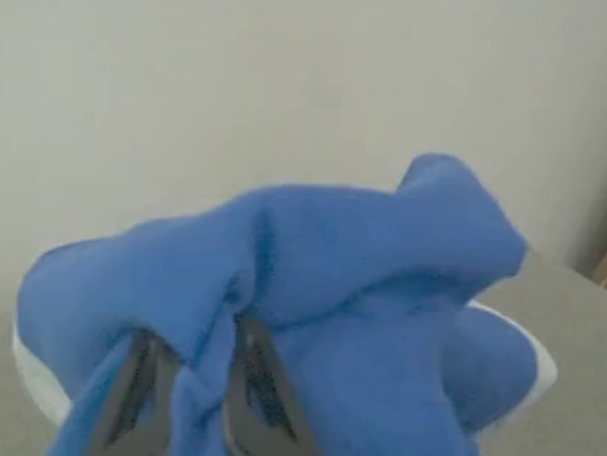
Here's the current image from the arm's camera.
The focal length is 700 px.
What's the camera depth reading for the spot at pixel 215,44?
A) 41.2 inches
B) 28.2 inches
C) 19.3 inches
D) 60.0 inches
C
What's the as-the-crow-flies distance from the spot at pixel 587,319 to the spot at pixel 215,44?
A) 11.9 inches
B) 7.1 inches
A
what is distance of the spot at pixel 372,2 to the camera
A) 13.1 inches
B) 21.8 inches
B
